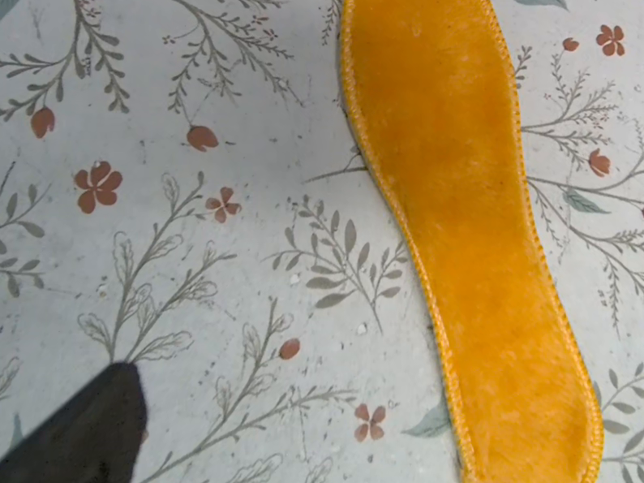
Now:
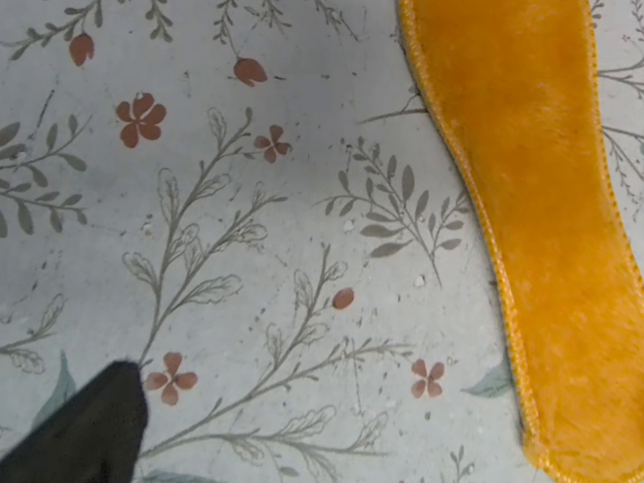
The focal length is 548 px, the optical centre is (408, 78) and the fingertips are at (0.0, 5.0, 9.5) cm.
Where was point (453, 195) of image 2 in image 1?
[392, 245]
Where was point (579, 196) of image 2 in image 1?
[506, 241]
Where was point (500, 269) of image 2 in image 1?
[436, 313]
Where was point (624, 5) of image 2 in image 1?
[544, 67]
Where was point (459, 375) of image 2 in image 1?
[400, 417]
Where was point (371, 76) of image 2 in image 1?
[315, 138]
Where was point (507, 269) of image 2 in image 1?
[442, 312]
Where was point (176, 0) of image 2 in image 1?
[133, 74]
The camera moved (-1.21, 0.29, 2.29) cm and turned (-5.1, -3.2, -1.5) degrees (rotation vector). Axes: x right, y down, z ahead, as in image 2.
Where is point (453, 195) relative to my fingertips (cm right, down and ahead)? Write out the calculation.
Same point in image 1: (392, 245)
Lens distortion: small
Without the rotation = (392, 245) rotated by (5.1, 3.2, 1.5) degrees = (419, 193)
Parallax in x = 419 - 453 = -34 px
Pixels from centre = 419 - 408 = 11 px
Depth = (focal length * move right - pixels from centre * move ahead) / parallax = (548 * (-1.21) - 11 * 2.29) / (-34) = (-663.08 - 25.19) / (-34) = -688.27 / (-34) = 20.2 cm
Right of the camera ~ 1.6 cm
Down from the camera ~ 4.0 cm
Offset = (right, down, depth) - fingertips = (1.6, 4.0, 20.2) - (0.0, 5.0, 9.5) = (1.6, -1.0, 10.7) cm
Would the fingertips close on that exact spot? no
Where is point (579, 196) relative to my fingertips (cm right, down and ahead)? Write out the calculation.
Same point in image 1: (506, 241)
Lens distortion: small
Without the rotation = (506, 241) rotated by (5.1, 3.2, 1.5) degrees = (532, 194)
Parallax in x = 532 - 579 = -47 px
Pixels from centre = 532 - 408 = 124 px
Depth = (focal length * move right - pixels from centre * move ahead) / parallax = (548 * (-1.21) - 124 * 2.29) / (-47) = (-663.08 - 283.96) / (-47) = -947.04 / (-47) = 20.1 cm
Right of the camera ~ 6.3 cm
Down from the camera ~ 4.0 cm
Offset = (right, down, depth) - fingertips = (6.3, 4.0, 20.1) - (0.0, 5.0, 9.5) = (6.3, -1.0, 10.6) cm
Would the fingertips close on that exact spot? no
